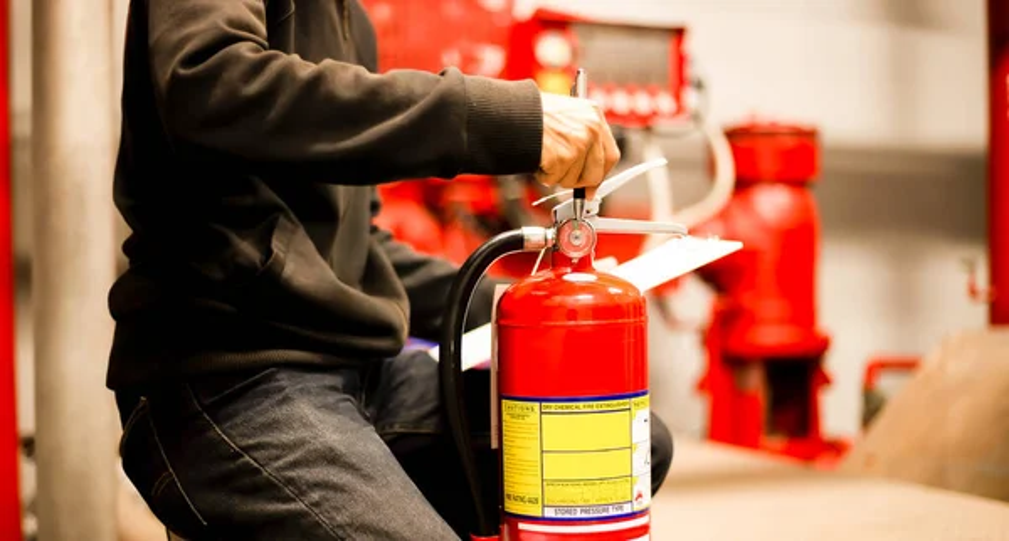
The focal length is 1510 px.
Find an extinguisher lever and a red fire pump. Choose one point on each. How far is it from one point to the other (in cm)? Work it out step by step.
Extinguisher lever: pixel (638, 227), depth ≈ 164.6 cm
Red fire pump: pixel (769, 298), depth ≈ 319.9 cm
Gap in the image plane ≈ 42.8 cm
Depth gap = 319.9 - 164.6 = 155.3 cm
Total distance = √(gap in the image plane² + depth gap²) = √(42.8² + 155.3²) = 161.1 cm
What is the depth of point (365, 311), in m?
1.668
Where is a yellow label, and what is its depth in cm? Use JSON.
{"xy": [575, 457], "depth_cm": 153.5}
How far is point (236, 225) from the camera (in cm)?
160.2
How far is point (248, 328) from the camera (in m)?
1.597
